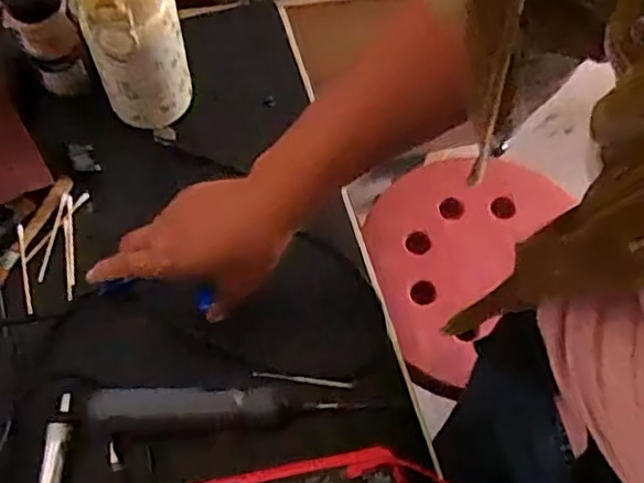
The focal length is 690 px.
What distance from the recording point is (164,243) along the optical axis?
46.4cm

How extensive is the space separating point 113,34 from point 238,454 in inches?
13.07

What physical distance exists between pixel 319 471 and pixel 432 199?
46.6cm

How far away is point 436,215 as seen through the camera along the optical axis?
2.831 feet

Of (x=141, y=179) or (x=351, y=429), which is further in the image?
(x=141, y=179)

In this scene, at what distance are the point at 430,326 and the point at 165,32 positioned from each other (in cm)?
45.3

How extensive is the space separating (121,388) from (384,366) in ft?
0.675

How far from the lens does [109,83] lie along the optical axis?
22.21 inches

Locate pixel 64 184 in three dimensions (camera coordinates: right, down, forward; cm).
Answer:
(-22.6, -4.9, 59.2)

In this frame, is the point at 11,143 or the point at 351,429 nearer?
the point at 351,429

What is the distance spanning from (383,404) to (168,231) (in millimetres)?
214

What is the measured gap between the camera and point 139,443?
20.20 inches

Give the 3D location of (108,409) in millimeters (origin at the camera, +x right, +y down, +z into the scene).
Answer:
(-161, 127, 501)

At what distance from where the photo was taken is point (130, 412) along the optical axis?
1.650ft

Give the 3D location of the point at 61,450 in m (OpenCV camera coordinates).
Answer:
(-0.195, 0.156, 0.493)

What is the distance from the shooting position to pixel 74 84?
2.035ft

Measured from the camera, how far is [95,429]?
502mm

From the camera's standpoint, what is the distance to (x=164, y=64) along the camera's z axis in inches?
22.45

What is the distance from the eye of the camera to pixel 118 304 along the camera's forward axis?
1.780ft

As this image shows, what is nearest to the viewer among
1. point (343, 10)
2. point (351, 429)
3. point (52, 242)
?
point (351, 429)

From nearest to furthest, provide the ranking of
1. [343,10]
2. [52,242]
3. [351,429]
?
[351,429] < [52,242] < [343,10]

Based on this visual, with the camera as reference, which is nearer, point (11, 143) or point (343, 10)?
point (11, 143)

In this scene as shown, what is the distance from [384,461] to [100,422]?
0.214 metres
